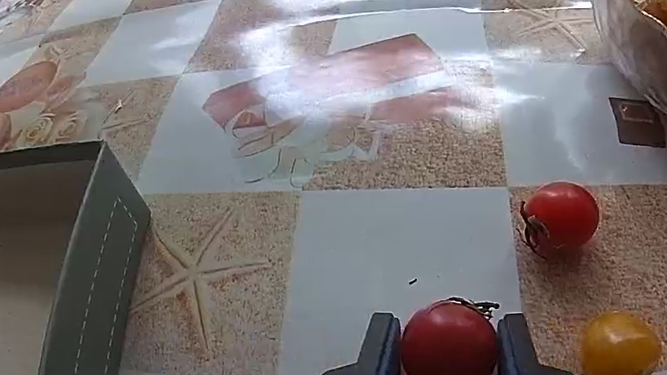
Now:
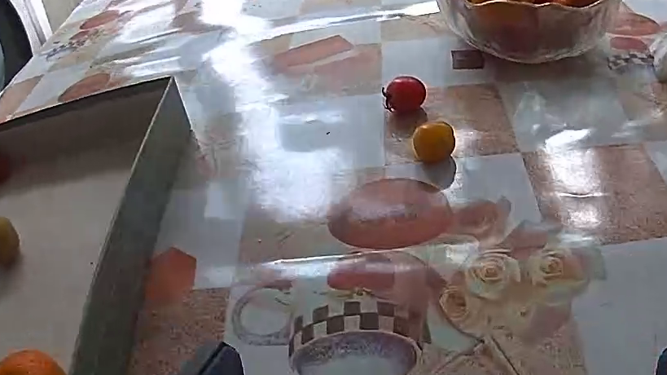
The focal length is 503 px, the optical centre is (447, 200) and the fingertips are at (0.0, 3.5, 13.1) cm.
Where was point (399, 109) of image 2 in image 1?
[549, 249]
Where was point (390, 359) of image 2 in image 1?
out of view
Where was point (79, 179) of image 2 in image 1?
out of view
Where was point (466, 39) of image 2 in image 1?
[643, 89]
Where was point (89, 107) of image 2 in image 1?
out of view
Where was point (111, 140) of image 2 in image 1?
[36, 219]
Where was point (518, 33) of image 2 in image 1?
out of view
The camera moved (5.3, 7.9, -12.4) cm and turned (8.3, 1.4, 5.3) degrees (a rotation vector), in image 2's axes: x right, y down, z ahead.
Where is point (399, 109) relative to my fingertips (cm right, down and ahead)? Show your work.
In image 1: (549, 249)
Lens distortion: small
Corrected for the turn = (549, 249) rotated by (-8.3, -1.4, -5.3) degrees = (546, 314)
Parallax in y = 314 − 109 = 205 px
Pixels from centre = 314 − 200 = 114 px
Depth = (focal length × move down − pixels from centre × move ahead) / parallax = (503 × 7.9 − 114 × (-12.4)) / 205 = (3973.7 − (-1413.6)) / 205 = 5387.3 / 205 = 26.3 cm
Right of the camera = (x − centre x) × depth / focal length = (399 − 447) × 26.3 / 503 = -2.5 cm
Down from the camera = (y − centre y) × depth / focal length = (109 − 200) × 26.3 / 503 = -4.8 cm
From the fingertips = (right, down, depth) − fingertips = (-2.5, -4.8, 26.3) − (0.0, 3.5, 13.1) = (-2.5, -8.3, 13.2) cm
Between the fingers? no
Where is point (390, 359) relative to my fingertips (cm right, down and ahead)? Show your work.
In image 1: out of view, so can't triangulate
Depth ≈ 16.8 cm
Right of the camera ≈ -2.0 cm
Down from the camera ≈ 5.5 cm
From the fingertips = (right, down, depth) − fingertips = (-2.0, 5.5, 16.8) − (0.0, 3.5, 13.1) = (-2.0, 2.0, 3.7) cm
Between the fingers? no
